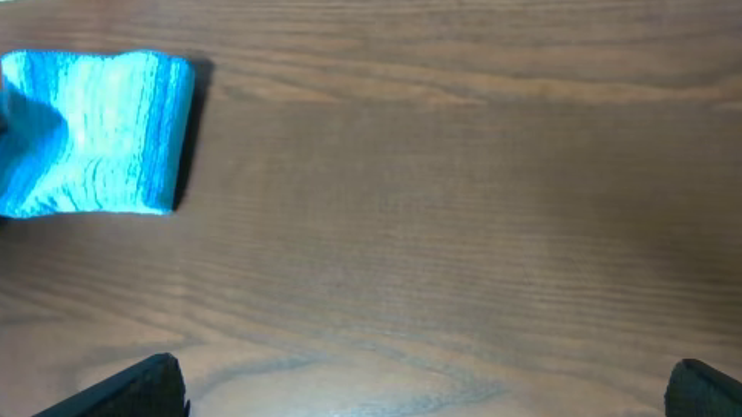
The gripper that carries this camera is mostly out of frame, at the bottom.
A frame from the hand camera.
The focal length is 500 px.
| left/right shift for the cloth at pixel (82, 157) | 243 mm to the left |
| the cloth at pixel (82, 157) approach-axis distance ahead of gripper | 264 mm |
